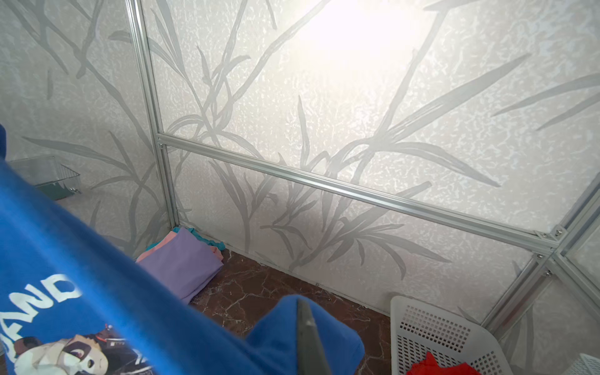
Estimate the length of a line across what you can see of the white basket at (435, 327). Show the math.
Actual size ≈ 28.3 cm
Edge pixels: (390, 335), (492, 335)
Size in the image = 492 - 390 = 102 px
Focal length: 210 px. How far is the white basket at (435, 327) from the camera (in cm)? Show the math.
Depth = focal length × actual size / size in the image = 210 × 28.3 / 102 = 58.3 cm
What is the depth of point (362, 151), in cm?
57.4
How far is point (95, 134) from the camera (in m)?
0.661
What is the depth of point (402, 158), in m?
0.541
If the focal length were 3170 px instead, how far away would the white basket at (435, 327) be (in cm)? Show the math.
Depth = focal length × actual size / size in the image = 3170 × 28.3 / 102 = 879.5 cm
